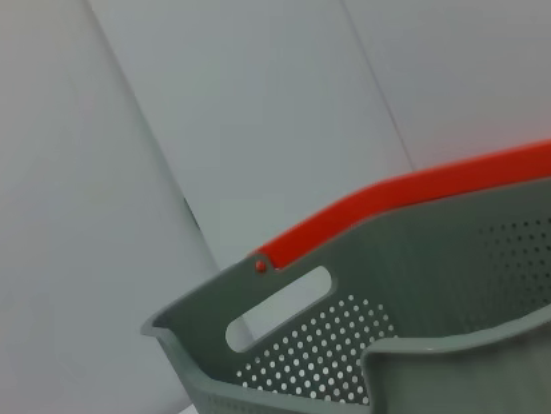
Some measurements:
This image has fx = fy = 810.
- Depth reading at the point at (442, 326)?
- 69.6 cm.
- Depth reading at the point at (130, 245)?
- 98.5 cm.
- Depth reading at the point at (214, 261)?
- 103.2 cm.
